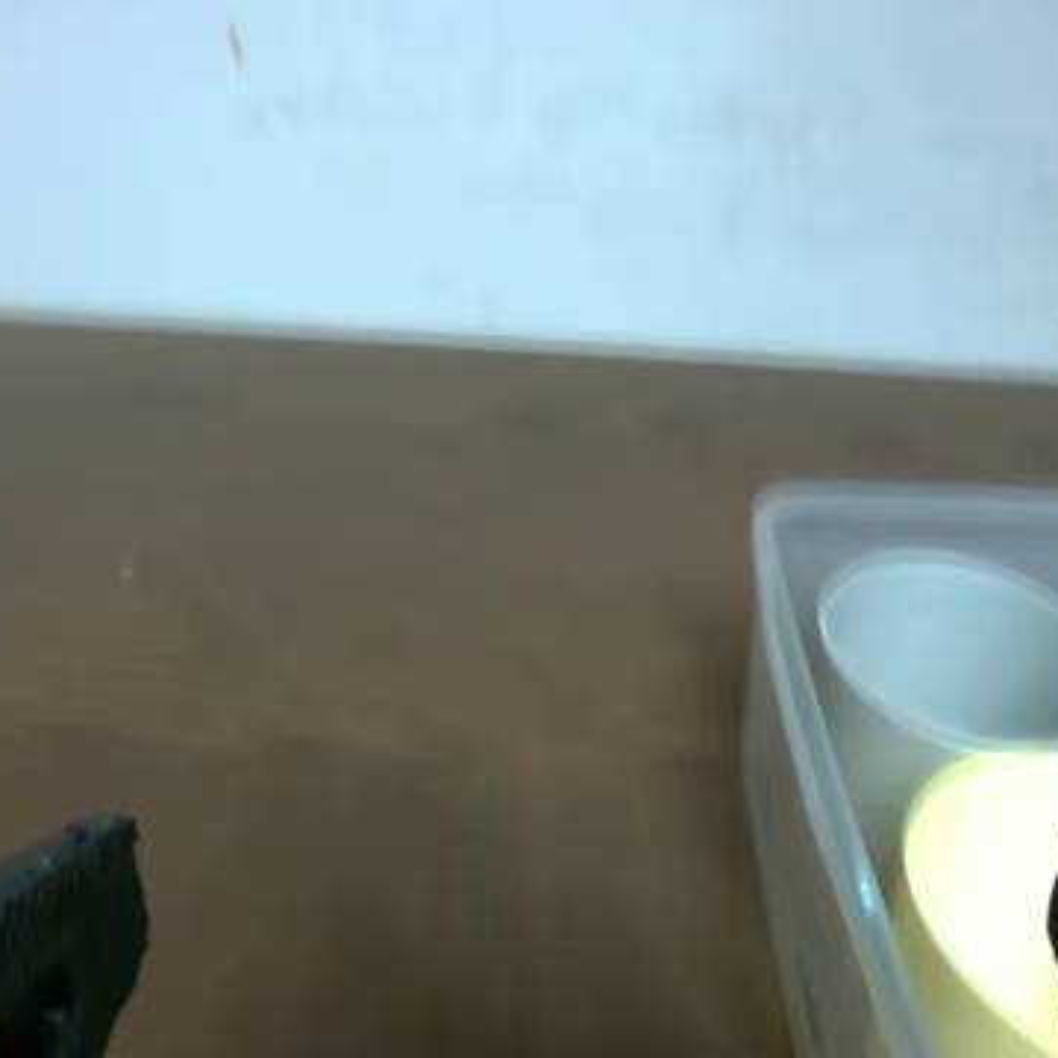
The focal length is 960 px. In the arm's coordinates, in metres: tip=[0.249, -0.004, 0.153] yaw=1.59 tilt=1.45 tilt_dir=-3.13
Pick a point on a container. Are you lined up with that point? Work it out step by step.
Container: at (818, 733)
Going straight down, the gripper lands: below the picture
Gap right in the picture ≈ 0.055 m
Gap up in the picture ≈ 0.085 m
Picture right, in the arm's axes = (cos(yaw), sin(yaw)) = (cos(1.59), sin(1.59)) = (-0.019, 1.000)
Picture up, in the arm's axes = (-sin(yaw), cos(yaw)) = (-1.000, -0.019)
Move = gap right · picture right + gap up · picture up = 0.055 · (-0.019, 1.000) + 0.085 · (-1.000, -0.019) = (-0.086, 0.053) m
Goal = tip + move = (0.249, -0.004) + (-0.086, 0.053) = (0.163, 0.049) m
Distance to move = √((-0.086)² + 0.053²) = 0.101 m
Lined up (within 0.02 m)? 0.101 ≥ 0.02, so no
